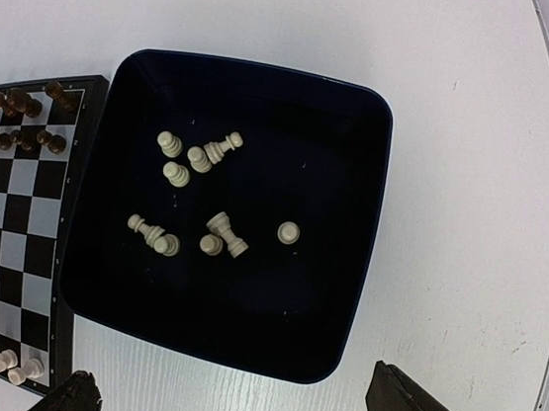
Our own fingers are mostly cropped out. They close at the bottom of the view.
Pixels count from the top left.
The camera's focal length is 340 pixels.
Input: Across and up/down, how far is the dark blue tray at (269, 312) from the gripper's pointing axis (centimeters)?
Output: The alignment correction needed for the dark blue tray at (269, 312) in the end effector's frame is 2.7 cm right and 7.7 cm down.
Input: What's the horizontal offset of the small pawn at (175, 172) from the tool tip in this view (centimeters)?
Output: 3.8 cm left.
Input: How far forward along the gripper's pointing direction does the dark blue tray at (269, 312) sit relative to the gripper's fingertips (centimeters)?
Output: The dark blue tray at (269, 312) is 12.2 cm ahead.
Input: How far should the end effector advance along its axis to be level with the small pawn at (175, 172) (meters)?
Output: Looks like 0.159 m.
